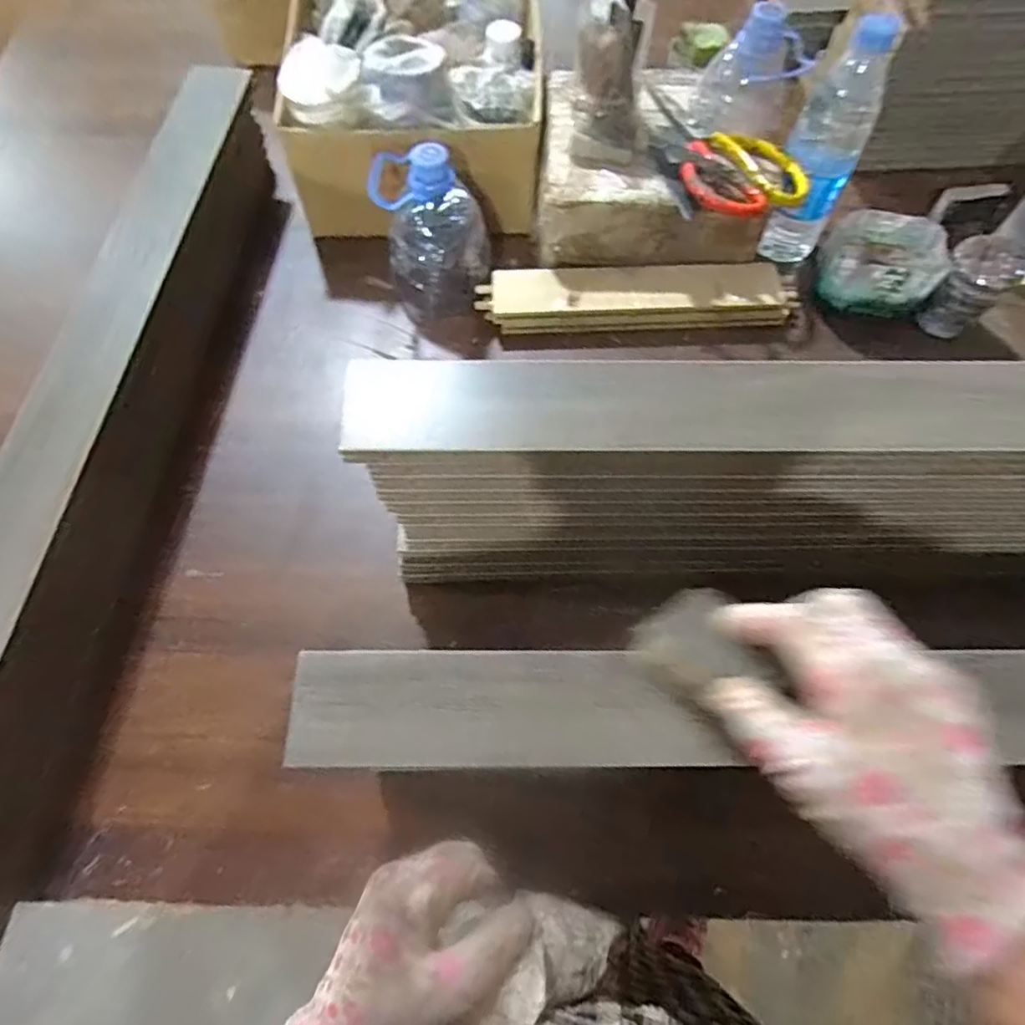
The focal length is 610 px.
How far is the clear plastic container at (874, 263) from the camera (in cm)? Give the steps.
Edge pixels: (816, 263), (950, 263)
Physical size ~ 13.5 cm
Size in the image = 950 - 816 = 134 px
Distance = focal length * physical size / size in the image = 610 * 13.5 / 134 = 61.5 cm
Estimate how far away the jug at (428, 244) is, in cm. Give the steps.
Edge pixels: (414, 145), (462, 315)
Physical size ~ 16.9 cm
Size in the image = sqrt((462 - 414)**2 + (315 - 145)**2) = 177 px
Distance = focal length * physical size / size in the image = 610 * 16.9 / 177 = 58.2 cm
